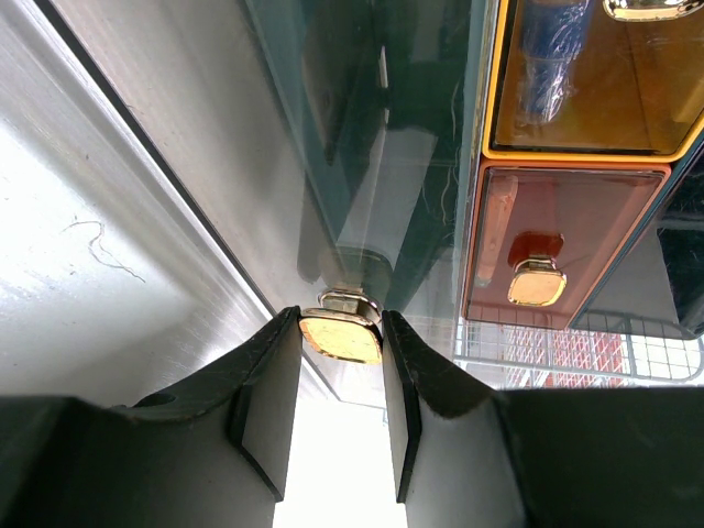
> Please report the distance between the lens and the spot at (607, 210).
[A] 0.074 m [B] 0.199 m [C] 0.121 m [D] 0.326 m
B
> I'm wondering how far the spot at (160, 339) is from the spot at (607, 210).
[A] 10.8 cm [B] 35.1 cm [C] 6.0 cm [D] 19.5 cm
D
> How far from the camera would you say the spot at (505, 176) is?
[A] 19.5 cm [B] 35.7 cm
A
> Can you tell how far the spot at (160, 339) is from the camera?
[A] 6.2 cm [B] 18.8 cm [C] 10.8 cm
C
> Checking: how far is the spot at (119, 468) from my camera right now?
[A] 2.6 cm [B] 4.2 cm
B
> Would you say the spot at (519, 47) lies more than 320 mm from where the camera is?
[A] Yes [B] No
B
